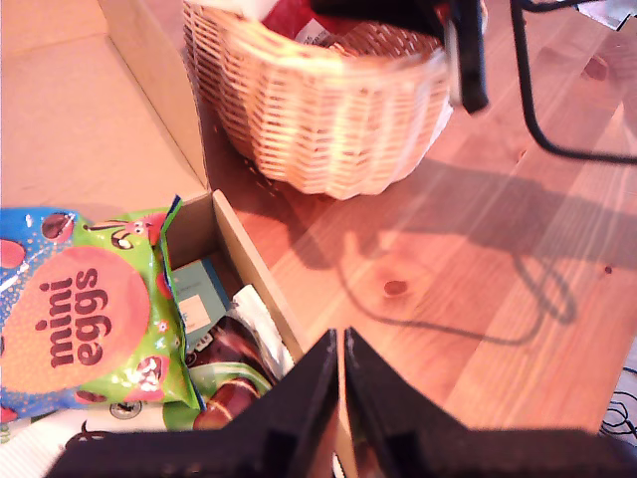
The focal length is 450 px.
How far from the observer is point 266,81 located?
24.5 cm

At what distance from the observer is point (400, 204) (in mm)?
346

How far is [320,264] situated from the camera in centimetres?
31.3

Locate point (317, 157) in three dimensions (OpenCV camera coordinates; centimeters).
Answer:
(-0.5, -5.3, 27.5)

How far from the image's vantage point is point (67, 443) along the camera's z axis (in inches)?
8.02

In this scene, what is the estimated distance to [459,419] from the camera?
0.273 m

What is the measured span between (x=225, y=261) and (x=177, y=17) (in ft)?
0.854

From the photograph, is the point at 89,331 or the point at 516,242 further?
the point at 516,242

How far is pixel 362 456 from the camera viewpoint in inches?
3.93

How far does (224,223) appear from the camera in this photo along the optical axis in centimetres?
25.4

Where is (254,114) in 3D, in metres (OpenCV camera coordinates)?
(-0.042, -0.077, 0.268)

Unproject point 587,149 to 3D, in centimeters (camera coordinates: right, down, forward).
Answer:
(23.1, -8.3, 39.9)

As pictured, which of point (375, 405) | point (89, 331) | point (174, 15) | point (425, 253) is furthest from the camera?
point (174, 15)

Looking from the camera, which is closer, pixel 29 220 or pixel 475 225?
pixel 29 220

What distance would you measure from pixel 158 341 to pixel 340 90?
6.03 inches

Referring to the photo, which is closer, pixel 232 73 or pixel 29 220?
pixel 29 220

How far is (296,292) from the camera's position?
0.300m

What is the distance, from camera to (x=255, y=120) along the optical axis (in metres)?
0.271

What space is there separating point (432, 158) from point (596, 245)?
142 mm

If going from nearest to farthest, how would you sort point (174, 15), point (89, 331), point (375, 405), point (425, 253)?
point (375, 405)
point (89, 331)
point (425, 253)
point (174, 15)

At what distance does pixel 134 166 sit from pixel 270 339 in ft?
0.406

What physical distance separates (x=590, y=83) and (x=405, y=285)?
30.7cm

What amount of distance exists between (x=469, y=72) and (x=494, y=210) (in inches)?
6.28
